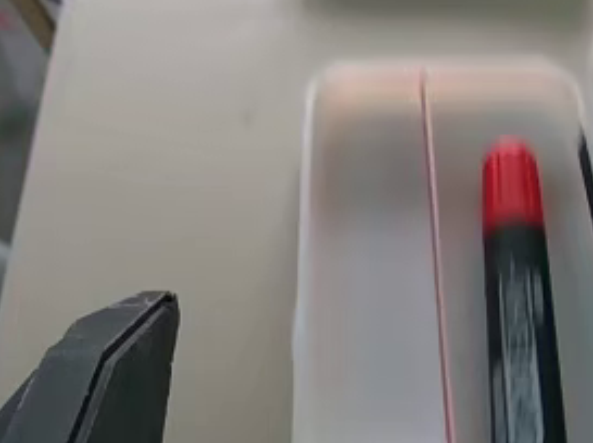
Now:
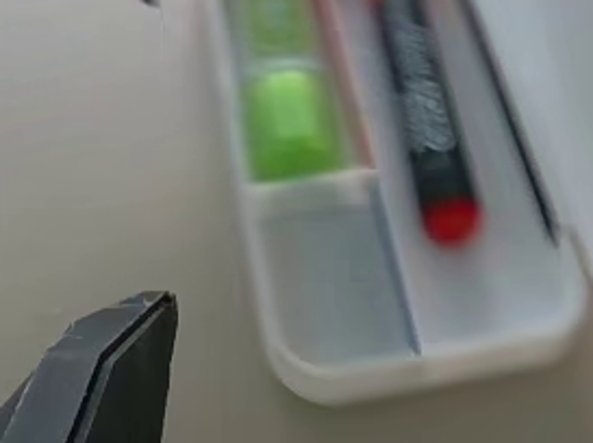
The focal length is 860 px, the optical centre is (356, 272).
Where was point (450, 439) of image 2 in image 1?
out of view
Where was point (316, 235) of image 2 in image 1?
out of view
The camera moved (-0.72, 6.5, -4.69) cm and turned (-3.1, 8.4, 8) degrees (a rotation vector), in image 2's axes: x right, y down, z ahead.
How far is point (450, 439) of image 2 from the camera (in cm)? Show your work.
In image 1: out of view, so can't triangulate
Depth: about 22.7 cm
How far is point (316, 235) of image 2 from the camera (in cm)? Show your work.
In image 1: out of view, so can't triangulate
Depth: about 24.9 cm
